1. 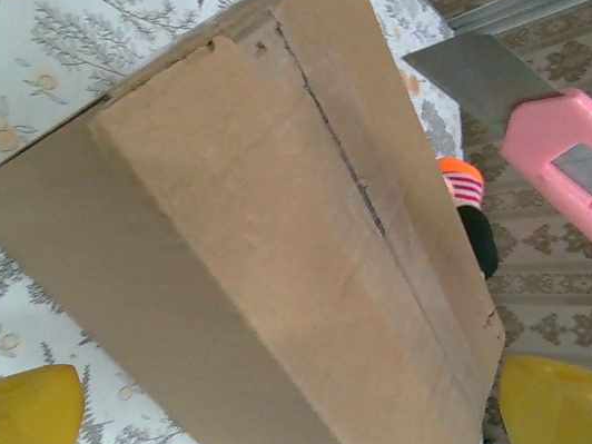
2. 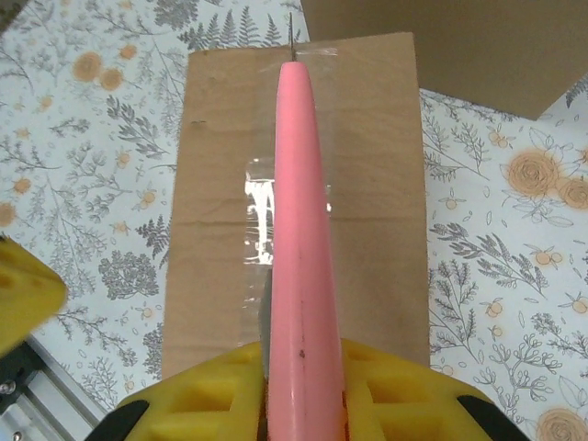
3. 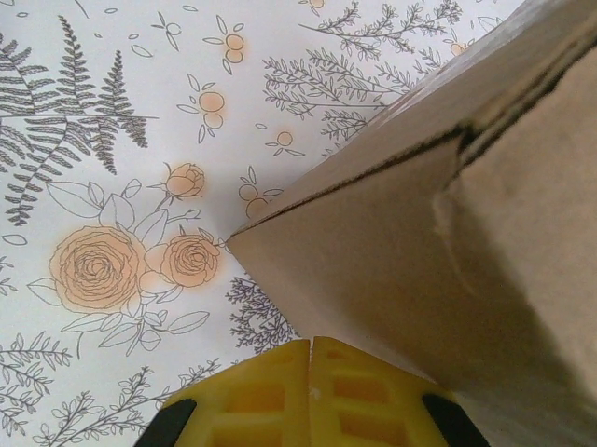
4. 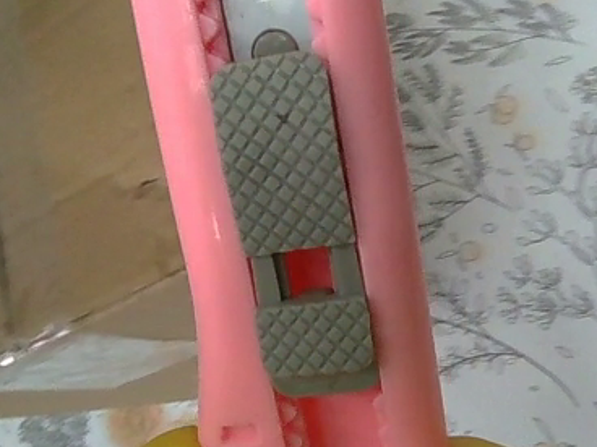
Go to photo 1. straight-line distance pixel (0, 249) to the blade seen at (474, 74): 22.4 centimeters
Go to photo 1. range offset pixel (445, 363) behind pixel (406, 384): 2.9 centimeters
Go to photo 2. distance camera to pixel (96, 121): 42.0 centimeters
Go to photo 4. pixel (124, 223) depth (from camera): 15.9 centimeters
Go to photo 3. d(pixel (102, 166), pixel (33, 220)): 3.8 centimeters
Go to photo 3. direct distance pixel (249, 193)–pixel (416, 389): 14.5 centimeters
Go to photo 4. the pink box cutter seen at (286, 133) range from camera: 6.9 centimeters
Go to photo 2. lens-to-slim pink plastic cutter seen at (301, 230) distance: 6.9 centimeters
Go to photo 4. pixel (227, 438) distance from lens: 7.9 centimeters
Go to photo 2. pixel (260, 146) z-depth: 19.8 centimeters
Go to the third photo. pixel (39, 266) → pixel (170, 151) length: 7.9 centimeters
